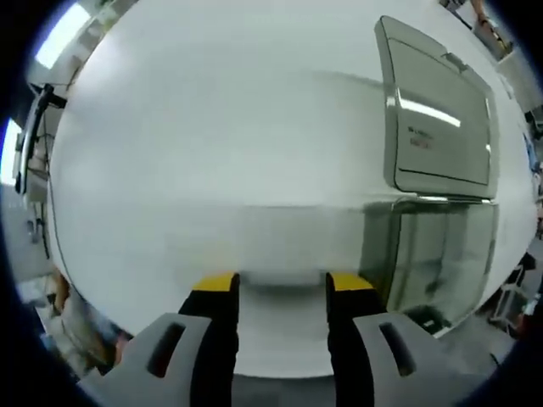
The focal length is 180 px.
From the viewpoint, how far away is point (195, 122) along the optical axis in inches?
5.14

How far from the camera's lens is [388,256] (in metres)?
0.12

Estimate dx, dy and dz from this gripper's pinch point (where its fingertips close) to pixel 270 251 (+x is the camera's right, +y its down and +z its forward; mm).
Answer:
(-3, -11, 2)

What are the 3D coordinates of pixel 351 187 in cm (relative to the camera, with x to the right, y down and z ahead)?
(5.4, -0.7, 12.5)

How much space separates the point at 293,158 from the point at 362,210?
6.4cm

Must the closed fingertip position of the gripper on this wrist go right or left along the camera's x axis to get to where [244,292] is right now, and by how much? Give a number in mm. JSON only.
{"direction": "left", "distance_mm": 24}

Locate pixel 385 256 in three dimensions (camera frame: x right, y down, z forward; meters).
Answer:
(0.086, 0.048, 0.121)

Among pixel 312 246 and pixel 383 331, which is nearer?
pixel 383 331

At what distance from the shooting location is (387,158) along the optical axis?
0.12 meters

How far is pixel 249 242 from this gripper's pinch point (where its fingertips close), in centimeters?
2.6

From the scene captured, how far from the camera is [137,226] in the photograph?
0.13 metres

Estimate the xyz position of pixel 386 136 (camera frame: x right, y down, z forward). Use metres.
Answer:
(0.090, -0.051, 0.126)

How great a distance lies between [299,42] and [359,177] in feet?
0.47

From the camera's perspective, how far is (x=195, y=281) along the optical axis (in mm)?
127

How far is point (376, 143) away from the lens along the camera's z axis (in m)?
0.13

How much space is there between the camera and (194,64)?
0.13 metres

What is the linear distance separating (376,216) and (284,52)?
0.17 metres

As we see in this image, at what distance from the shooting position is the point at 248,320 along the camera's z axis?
4.90 inches

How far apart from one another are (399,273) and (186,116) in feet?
0.75

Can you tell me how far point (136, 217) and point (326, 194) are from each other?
169 millimetres

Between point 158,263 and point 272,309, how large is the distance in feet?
0.35

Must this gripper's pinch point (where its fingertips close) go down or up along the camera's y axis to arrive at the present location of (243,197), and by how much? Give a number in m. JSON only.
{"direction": "up", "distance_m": 0.050}

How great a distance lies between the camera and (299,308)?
4.87 inches
